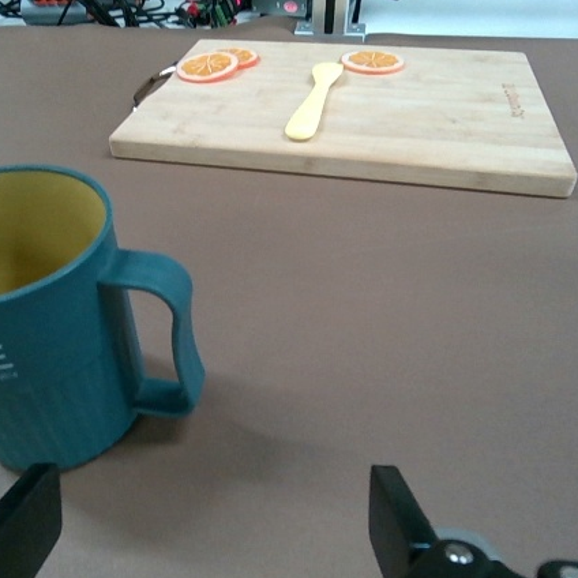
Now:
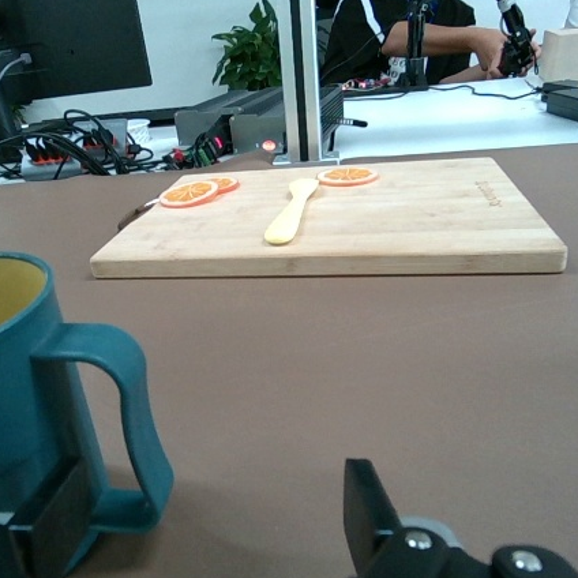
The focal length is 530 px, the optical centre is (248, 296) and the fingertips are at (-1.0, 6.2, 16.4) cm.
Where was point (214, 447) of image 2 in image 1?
[234, 343]
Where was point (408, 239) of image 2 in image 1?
[426, 148]
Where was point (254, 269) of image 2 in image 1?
[272, 164]
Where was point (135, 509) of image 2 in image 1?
[172, 397]
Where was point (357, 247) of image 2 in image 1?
[376, 152]
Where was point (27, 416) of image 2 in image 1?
[94, 329]
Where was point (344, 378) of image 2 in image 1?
[353, 289]
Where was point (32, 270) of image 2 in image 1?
[89, 193]
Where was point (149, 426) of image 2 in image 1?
[191, 338]
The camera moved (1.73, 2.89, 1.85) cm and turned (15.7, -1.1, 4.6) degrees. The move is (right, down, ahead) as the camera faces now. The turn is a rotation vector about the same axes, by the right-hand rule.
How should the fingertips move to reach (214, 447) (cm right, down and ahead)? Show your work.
Same point in image 1: (234, 343)
Lens distortion: small
Without the rotation = (234, 343) rotated by (-15.7, 1.1, -4.6) degrees = (254, 497)
Parallax in y = 497 - 447 = 50 px
Pixels from centre = 497 - 296 = 201 px
Depth = (focal length × move down - pixels from centre × move ahead) / parallax = (530 × 2.89 - 201 × 1.85) / 50 = (1531.7 - 371.85) / 50 = 1159.85 / 50 = 23.2 cm
Right of the camera = (x - centre x) × depth / focal length = (214 - 248) × 23.2 / 530 = -1.5 cm
Down from the camera = (y - centre y) × depth / focal length = (447 - 296) × 23.2 / 530 = 6.6 cm
Offset = (right, down, depth) - fingertips = (-1.5, 6.6, 23.2) - (-1.0, 6.2, 16.4) = (-0.5, 0.4, 6.8) cm
Would the fingertips close on that exact spot? no
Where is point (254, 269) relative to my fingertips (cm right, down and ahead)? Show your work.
Same point in image 1: (272, 164)
Lens distortion: small
Without the rotation = (272, 164) rotated by (-15.7, 1.1, -4.6) degrees = (277, 310)
Parallax in y = 310 - 269 = 41 px
Pixels from centre = 310 - 296 = 14 px
Depth = (focal length × move down - pixels from centre × move ahead) / parallax = (530 × 2.89 - 14 × 1.85) / 41 = (1531.7 - 25.9) / 41 = 1505.8 / 41 = 36.7 cm
Right of the camera = (x - centre x) × depth / focal length = (254 - 248) × 36.7 / 530 = 0.4 cm
Down from the camera = (y - centre y) × depth / focal length = (269 - 296) × 36.7 / 530 = -1.9 cm
Offset = (right, down, depth) - fingertips = (0.4, -1.9, 36.7) - (-1.0, 6.2, 16.4) = (1.4, -8.1, 20.3) cm
Would the fingertips close on that exact spot? no
